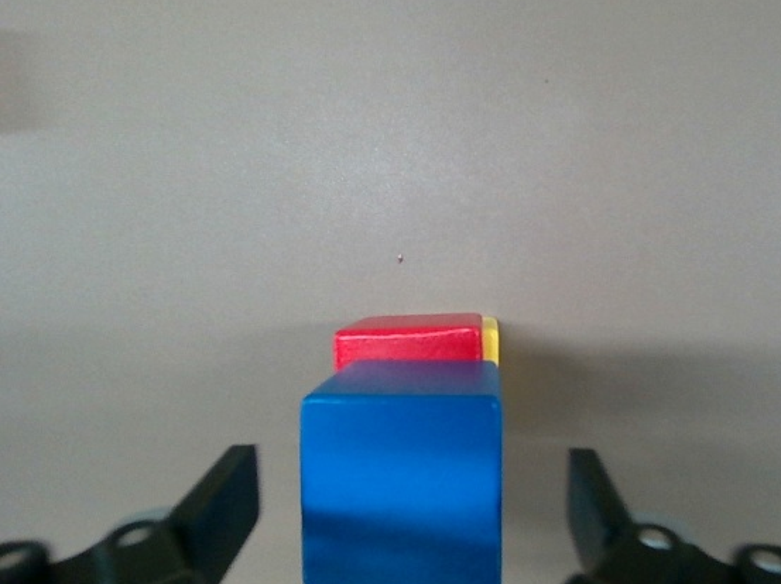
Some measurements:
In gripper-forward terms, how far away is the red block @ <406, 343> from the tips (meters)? 0.03 m.
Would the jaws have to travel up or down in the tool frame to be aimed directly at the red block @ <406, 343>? Up.
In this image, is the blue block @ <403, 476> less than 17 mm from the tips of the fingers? No.
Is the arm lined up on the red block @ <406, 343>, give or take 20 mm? No.
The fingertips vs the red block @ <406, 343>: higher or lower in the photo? Lower.
